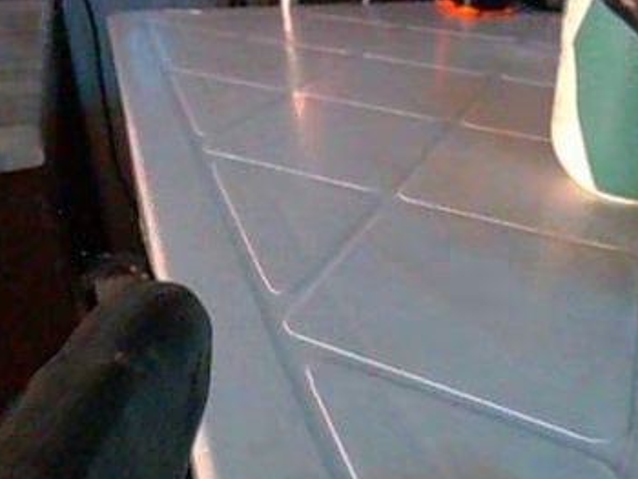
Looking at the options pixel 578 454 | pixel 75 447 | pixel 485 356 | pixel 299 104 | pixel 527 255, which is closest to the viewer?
pixel 75 447

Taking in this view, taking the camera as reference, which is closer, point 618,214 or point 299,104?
point 618,214

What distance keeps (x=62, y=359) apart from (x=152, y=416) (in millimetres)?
11

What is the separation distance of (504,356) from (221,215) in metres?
0.136

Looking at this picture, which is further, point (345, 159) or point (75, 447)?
point (345, 159)

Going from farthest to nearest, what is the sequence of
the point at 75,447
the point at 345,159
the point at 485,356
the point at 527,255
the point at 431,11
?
the point at 431,11 → the point at 345,159 → the point at 527,255 → the point at 485,356 → the point at 75,447

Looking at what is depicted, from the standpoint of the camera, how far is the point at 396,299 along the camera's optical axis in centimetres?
23.7

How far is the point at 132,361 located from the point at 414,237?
207 millimetres

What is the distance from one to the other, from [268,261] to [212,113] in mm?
178

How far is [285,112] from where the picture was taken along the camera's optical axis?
41.9 cm

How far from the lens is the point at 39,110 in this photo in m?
0.416

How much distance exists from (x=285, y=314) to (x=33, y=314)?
0.257 m

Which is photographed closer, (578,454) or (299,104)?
(578,454)

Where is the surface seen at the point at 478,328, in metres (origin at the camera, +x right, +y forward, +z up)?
(0.049, 0.221, -0.027)

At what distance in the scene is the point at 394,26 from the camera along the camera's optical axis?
0.629m

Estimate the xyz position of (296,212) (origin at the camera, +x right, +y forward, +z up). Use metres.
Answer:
(-0.009, 0.301, 0.011)

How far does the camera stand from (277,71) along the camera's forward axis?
501 mm

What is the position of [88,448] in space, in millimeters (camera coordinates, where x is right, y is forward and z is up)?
(-21, 67, -19)

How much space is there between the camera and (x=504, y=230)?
28.2 centimetres

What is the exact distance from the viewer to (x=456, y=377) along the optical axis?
20.0 centimetres

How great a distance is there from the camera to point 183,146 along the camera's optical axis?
37.1 centimetres

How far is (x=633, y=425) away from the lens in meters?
0.179

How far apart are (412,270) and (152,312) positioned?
172 mm
